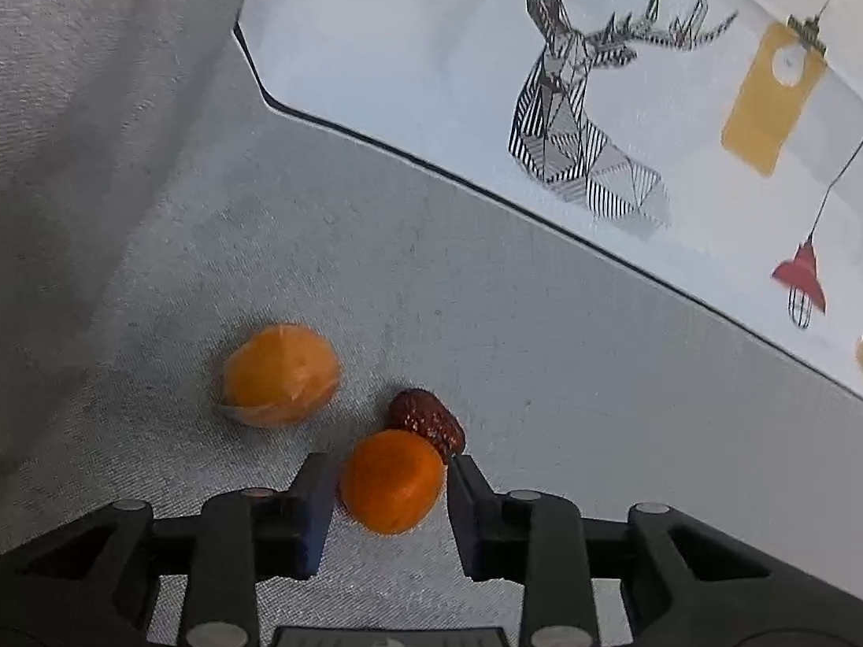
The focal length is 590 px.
is the round orange at (394, 473) over 2.3cm wide
Answer yes or no.
=> yes
How far off is the round orange at (394, 473) from the yellow fruit at (285, 373) (cm)?
=> approx. 5.2cm
Across, is the yellow fruit at (285, 373) bigger than 8.7cm? Answer yes or no.
=> no
